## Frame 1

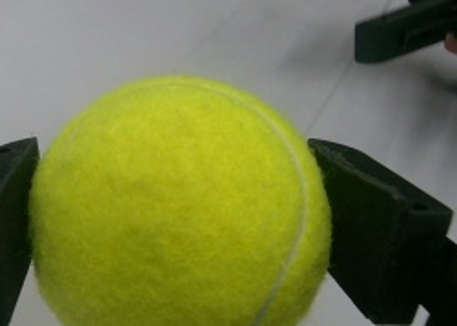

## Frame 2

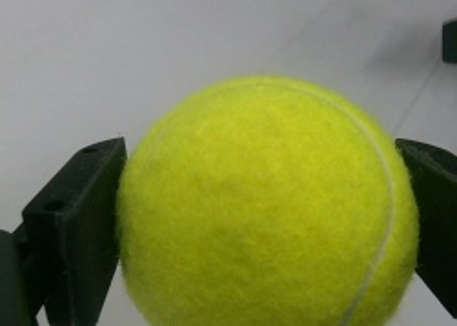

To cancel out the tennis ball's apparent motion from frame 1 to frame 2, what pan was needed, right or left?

Right.

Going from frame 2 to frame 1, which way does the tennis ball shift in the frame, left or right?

Left.

